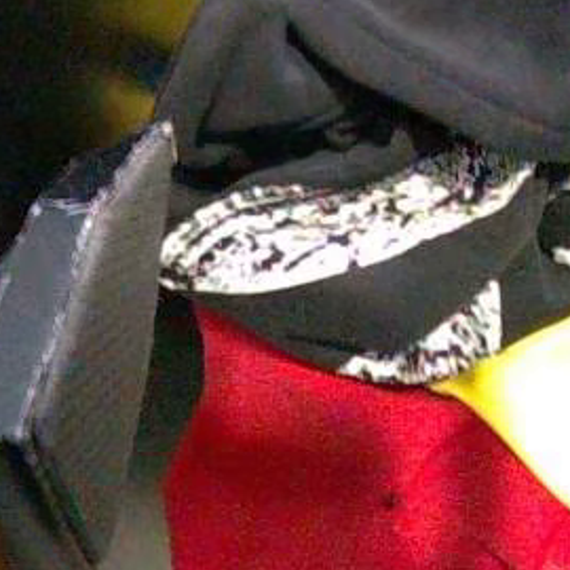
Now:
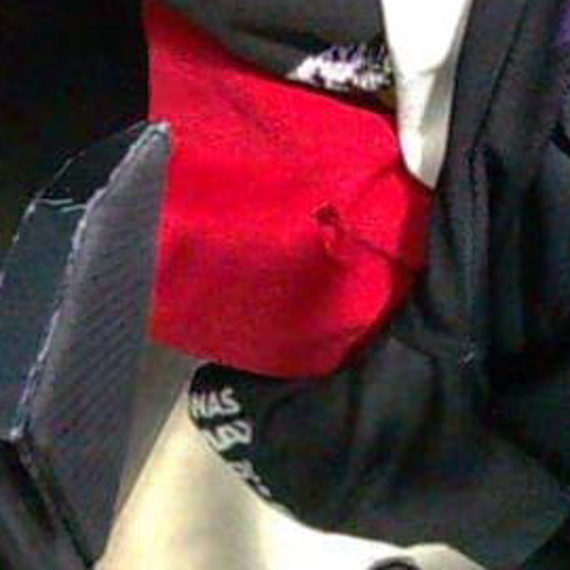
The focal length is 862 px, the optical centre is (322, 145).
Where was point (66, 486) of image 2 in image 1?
on the gripper
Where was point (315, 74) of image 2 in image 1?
[362, 370]
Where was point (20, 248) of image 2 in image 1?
on the gripper
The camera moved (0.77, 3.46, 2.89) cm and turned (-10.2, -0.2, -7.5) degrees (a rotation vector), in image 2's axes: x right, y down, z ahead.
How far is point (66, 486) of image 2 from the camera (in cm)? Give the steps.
Same point in image 1: it moves with the camera, so can't triangulate
Estimated depth ≈ 7.2 cm
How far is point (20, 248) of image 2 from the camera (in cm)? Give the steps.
Same point in image 1: it moves with the camera, so can't triangulate
Estimated depth ≈ 8.1 cm
